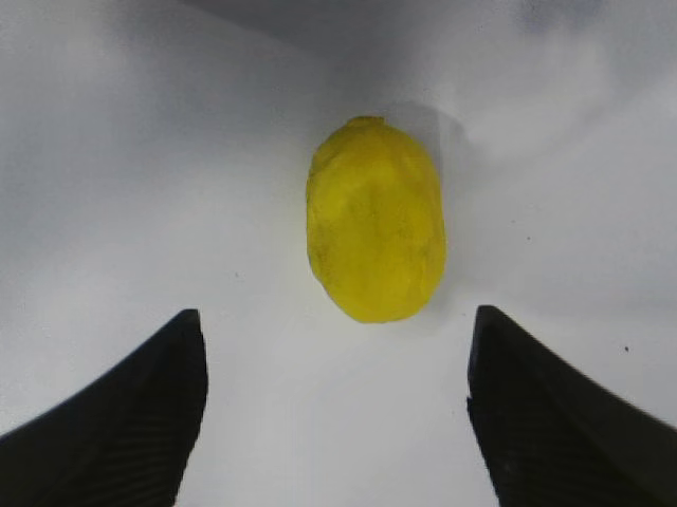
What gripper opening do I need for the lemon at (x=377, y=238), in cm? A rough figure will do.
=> 5
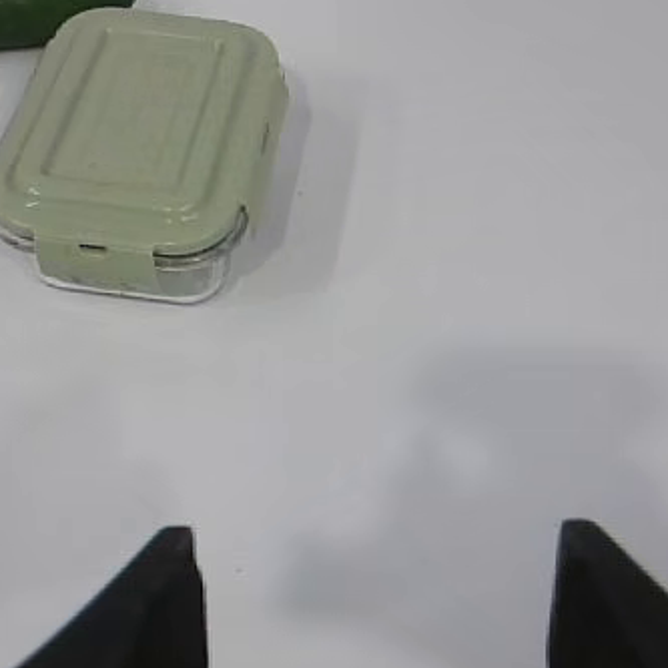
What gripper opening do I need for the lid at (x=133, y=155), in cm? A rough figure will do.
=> 11
